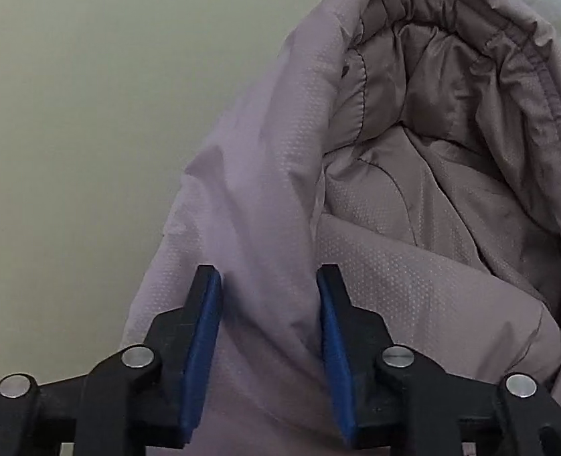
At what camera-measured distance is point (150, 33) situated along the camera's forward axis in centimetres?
22.7

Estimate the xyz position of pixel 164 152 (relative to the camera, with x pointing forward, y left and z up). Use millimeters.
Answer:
(191, 56, 36)

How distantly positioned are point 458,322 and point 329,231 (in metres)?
0.055

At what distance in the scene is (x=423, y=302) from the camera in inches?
4.99

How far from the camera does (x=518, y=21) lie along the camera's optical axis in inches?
5.92

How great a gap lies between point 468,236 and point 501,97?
0.071 meters

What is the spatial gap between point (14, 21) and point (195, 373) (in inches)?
10.28

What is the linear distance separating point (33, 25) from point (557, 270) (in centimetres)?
33.7

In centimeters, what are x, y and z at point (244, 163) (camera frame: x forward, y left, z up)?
(12.2, 1.1, 1.9)

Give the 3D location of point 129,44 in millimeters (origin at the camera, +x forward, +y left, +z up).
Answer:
(219, 91, 108)

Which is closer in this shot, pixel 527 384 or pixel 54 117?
pixel 527 384

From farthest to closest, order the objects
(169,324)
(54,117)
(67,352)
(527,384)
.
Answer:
(54,117)
(67,352)
(169,324)
(527,384)

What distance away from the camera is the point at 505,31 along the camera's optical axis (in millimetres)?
159

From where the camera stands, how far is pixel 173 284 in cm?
12.3

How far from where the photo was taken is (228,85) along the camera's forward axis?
220 mm

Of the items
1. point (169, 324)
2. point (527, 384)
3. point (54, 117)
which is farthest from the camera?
point (54, 117)

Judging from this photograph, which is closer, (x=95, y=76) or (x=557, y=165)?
(x=557, y=165)

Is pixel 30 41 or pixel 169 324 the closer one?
pixel 169 324

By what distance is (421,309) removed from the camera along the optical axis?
12.6 cm

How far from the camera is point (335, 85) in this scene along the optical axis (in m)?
0.127

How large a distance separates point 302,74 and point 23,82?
0.550 feet

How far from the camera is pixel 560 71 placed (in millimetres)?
145

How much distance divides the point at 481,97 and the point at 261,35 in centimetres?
14.5
